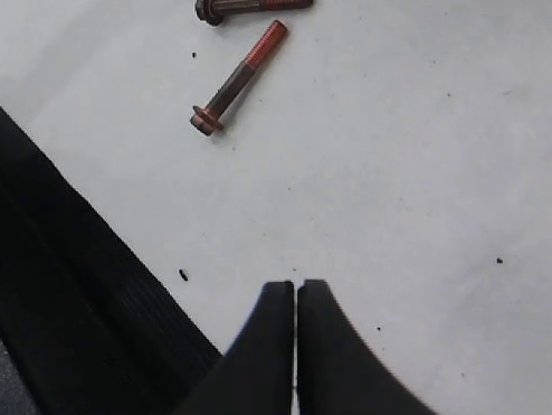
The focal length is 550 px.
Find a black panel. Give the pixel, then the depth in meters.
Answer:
(54,298), 0.353 meters

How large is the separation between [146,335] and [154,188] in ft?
0.275

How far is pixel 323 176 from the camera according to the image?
0.264 meters

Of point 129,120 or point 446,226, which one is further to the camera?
point 129,120

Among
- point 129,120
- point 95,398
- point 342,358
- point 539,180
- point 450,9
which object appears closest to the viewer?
point 342,358

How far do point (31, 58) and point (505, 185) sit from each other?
0.382m

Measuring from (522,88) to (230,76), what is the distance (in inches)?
5.97

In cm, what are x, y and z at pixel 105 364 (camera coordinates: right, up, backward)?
(-9.4, -8.6, -31.5)

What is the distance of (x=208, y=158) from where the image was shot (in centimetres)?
30.9

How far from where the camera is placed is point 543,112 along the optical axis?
0.211 meters

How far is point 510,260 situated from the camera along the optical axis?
0.209 meters

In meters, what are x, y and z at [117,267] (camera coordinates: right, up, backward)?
(-0.093, -0.035, -0.331)

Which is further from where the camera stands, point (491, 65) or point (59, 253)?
point (59, 253)

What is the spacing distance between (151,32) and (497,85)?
0.234m

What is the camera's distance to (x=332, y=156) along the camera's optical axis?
0.863 ft

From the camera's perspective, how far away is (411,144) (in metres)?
0.240

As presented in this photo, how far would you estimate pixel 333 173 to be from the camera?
26.1cm

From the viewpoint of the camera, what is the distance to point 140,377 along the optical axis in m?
0.299
